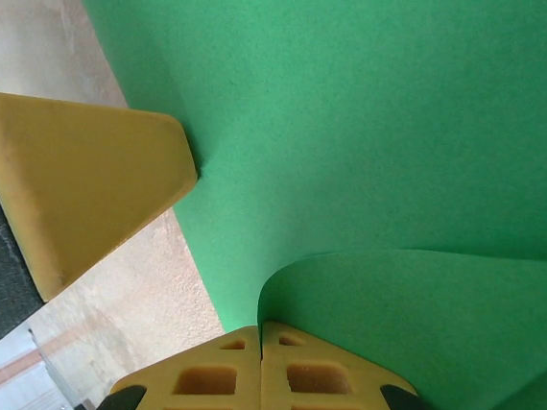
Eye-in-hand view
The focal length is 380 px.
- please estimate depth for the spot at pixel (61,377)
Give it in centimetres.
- Somewhere near 51.4 cm.
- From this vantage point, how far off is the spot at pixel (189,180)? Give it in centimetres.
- 8.3 cm or so.
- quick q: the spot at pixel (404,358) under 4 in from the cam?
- Yes.
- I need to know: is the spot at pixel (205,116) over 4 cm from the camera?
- Yes.
